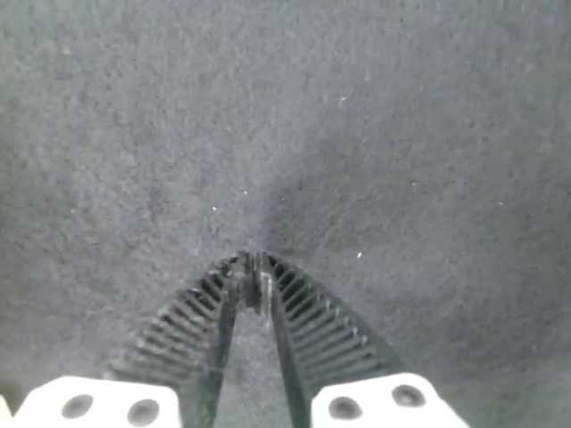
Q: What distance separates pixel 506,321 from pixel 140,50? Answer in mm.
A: About 144 mm apart.
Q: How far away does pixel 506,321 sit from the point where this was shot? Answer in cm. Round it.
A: It's 14 cm away.
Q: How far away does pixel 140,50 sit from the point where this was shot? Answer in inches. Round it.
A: Its depth is about 4 in.
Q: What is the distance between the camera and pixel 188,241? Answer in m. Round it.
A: I'd say 0.13 m.
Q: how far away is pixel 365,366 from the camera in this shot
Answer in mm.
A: About 83 mm from the camera.
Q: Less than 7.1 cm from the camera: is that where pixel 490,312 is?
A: no
